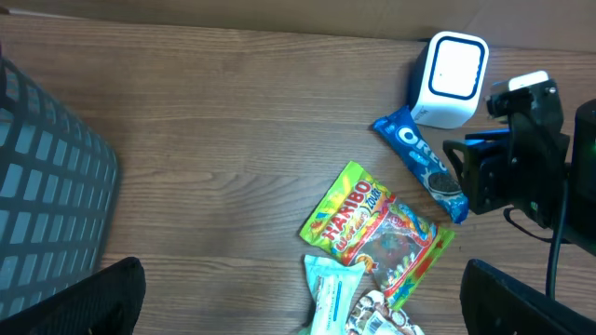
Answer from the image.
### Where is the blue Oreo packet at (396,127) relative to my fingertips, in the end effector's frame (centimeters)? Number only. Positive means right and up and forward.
14.6, -7.3, 36.9

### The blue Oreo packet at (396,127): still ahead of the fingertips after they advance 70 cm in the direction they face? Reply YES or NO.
NO

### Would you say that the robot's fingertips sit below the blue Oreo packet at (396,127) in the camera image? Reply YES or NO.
YES

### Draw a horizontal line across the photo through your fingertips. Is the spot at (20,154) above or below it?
above

